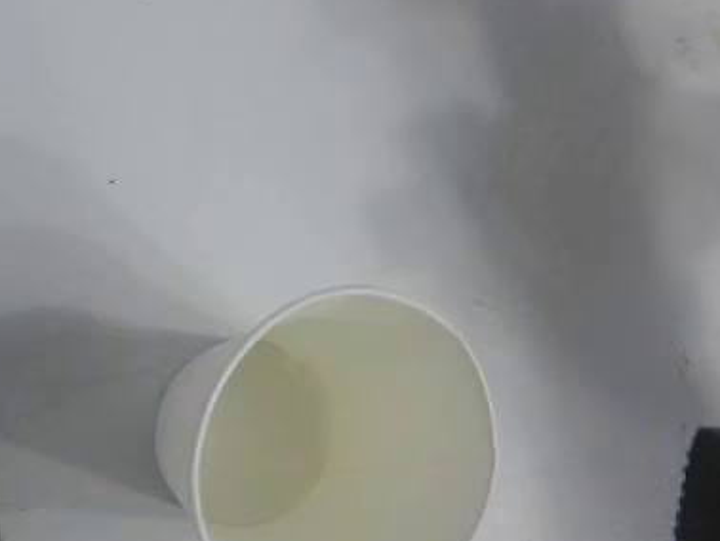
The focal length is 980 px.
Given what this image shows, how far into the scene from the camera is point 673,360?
0.35m

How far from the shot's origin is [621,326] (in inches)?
13.35

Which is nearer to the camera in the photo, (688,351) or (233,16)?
(233,16)

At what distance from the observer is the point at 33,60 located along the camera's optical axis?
264 millimetres

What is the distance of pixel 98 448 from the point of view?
261 millimetres

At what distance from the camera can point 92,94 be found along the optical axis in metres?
0.27

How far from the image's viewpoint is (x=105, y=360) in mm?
264

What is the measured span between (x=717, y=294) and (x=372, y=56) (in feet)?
0.51

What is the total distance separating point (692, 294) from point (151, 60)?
0.671ft

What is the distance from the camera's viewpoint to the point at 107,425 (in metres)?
0.26

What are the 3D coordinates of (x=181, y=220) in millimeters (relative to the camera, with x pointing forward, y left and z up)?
(277, 50, 14)

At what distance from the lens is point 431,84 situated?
31.7 centimetres

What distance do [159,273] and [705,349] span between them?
198 mm

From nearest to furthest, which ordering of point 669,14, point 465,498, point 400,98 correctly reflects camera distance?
point 465,498 → point 400,98 → point 669,14

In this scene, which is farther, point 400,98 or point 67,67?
point 400,98

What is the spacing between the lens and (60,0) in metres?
0.27

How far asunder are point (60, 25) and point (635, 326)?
210 millimetres

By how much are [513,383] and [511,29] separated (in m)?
0.12

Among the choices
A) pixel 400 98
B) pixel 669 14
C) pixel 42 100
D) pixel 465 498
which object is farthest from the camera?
pixel 669 14

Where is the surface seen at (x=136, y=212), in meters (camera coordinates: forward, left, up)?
(0.272, 0.062, 0.016)

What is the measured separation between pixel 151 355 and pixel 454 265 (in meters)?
0.10

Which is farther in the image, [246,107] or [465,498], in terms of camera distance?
[246,107]

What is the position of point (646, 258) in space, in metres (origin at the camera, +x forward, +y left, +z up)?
(0.347, -0.100, 0.004)
